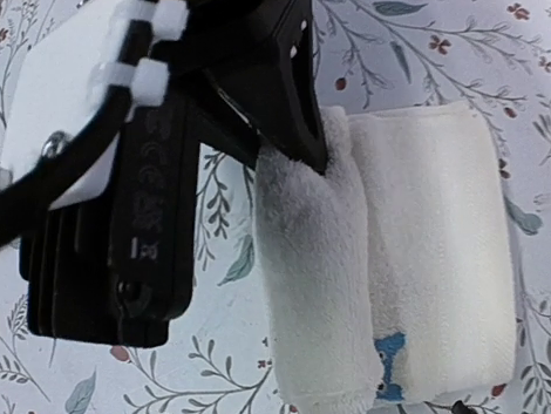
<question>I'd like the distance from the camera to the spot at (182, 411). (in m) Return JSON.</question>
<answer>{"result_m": 0.166}</answer>
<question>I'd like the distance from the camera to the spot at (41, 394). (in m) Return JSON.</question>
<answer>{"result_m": 0.171}</answer>
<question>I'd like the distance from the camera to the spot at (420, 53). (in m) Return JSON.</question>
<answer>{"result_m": 0.209}</answer>
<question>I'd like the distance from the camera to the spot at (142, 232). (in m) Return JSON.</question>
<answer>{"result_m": 0.064}</answer>
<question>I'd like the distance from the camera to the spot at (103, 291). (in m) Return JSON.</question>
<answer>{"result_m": 0.061}</answer>
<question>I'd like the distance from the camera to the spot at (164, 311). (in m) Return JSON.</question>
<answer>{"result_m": 0.067}</answer>
